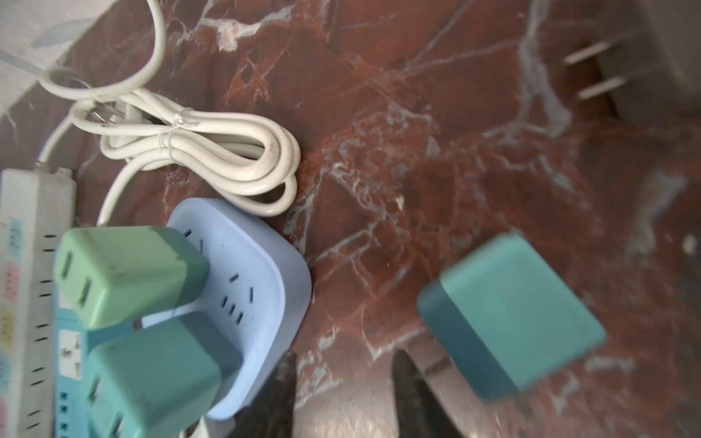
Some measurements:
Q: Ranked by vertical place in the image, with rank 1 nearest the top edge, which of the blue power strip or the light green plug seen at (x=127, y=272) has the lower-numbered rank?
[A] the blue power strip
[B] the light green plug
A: B
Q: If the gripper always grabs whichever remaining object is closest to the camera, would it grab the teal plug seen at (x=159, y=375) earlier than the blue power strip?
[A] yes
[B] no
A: A
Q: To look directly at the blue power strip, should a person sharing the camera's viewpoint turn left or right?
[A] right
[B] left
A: B
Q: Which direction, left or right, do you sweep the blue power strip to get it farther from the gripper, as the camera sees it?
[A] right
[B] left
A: B
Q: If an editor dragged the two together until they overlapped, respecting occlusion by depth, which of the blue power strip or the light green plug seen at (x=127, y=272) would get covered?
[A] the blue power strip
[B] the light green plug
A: A
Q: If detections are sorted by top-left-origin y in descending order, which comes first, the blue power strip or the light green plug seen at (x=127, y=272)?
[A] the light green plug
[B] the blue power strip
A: B
